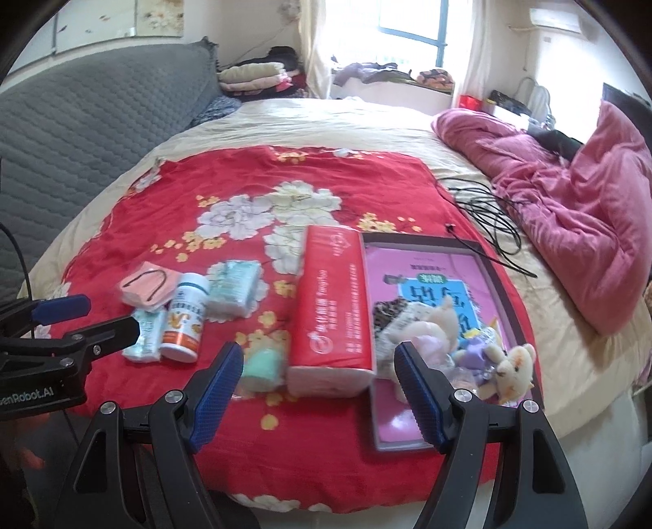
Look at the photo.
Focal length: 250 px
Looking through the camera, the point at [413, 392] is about 88 mm away.
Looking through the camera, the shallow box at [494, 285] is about 329 mm away.
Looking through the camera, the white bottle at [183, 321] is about 256 mm away.
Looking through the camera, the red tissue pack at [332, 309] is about 224 mm away.
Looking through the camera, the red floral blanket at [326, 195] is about 510 mm away.
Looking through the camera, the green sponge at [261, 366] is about 231 mm away.
